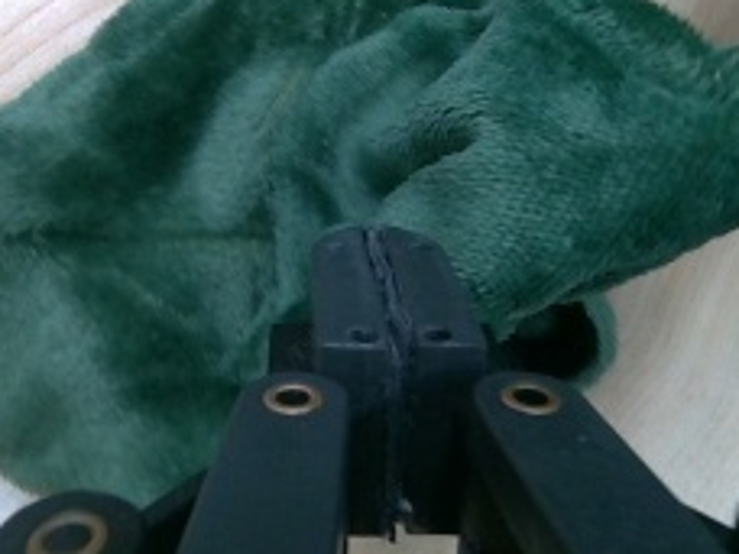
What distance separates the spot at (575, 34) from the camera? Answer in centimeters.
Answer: The spot at (575, 34) sits about 11.8cm away.
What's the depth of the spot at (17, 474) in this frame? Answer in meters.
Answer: The camera is 0.126m from the spot at (17, 474).
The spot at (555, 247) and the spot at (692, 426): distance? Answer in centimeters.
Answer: The distance is about 11.0cm.
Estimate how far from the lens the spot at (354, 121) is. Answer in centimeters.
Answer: The spot at (354, 121) sits about 14.4cm away.
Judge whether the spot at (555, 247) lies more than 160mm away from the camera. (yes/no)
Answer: No.
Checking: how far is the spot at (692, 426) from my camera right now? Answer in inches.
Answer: Maybe 7.5in.
